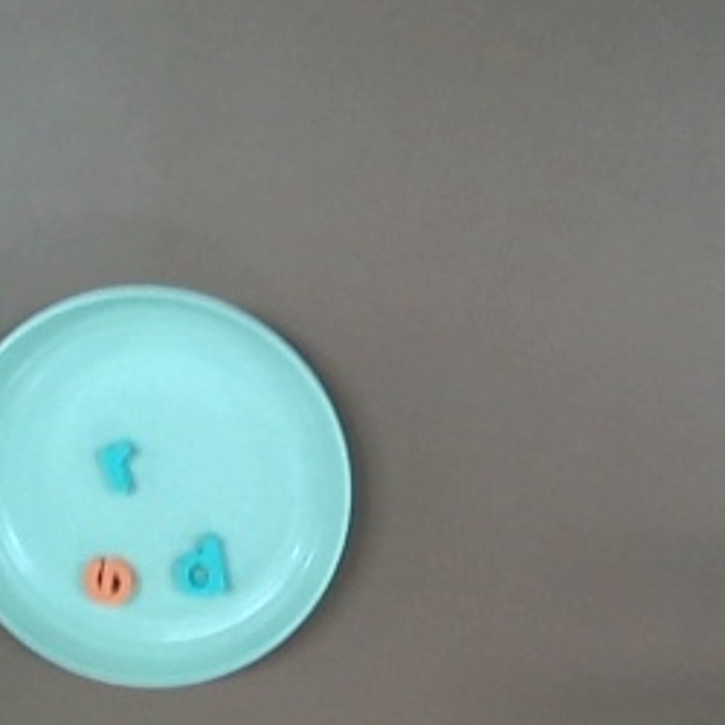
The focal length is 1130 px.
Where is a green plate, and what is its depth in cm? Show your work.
Location: (233, 520)
Edges: (146, 288), (146, 685)
Apparent span = 685 − 288 = 397 px
Real span ≈ 20.0 cm
Depth = focal length × real span / apparent span = 1130 × 20.0 / 397 = 56.9 cm
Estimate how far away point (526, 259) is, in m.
0.561
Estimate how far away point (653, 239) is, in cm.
56.1
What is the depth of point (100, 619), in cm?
57.8
